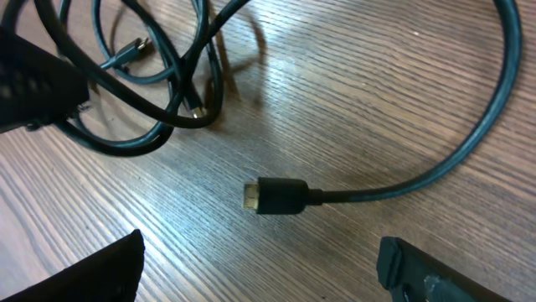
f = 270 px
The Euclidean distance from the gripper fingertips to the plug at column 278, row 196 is 2.6cm.
